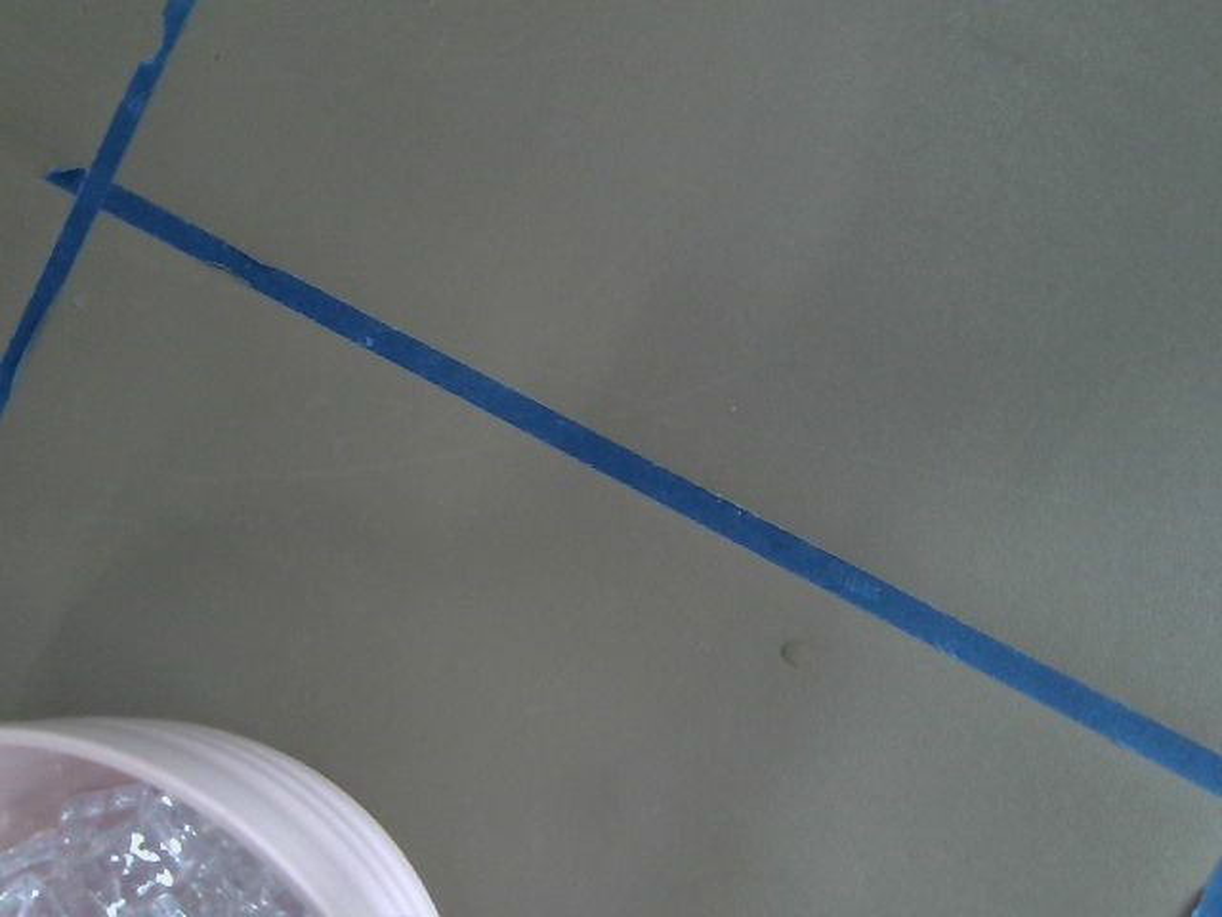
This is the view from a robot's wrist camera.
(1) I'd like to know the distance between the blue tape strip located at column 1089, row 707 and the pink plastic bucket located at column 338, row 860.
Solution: Looks like 19.8 centimeters.
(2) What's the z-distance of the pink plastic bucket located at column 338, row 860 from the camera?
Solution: 19.3 centimeters or so.
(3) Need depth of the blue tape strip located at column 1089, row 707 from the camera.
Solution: Depth: 24.2 centimeters.
